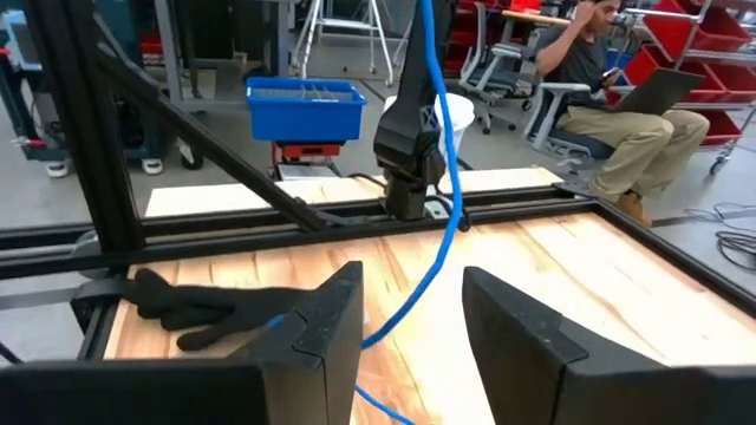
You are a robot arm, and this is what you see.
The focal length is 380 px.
Pushing the dark glove to the blue plastic bin seen at (302, 110) moves it, in depth from the camera, farther
For the blue plastic bin seen at (302, 110) versus the dark glove in the camera frame, the vertical direction is up.
Centring the dark glove horizontally in the photo means moving it to the right.
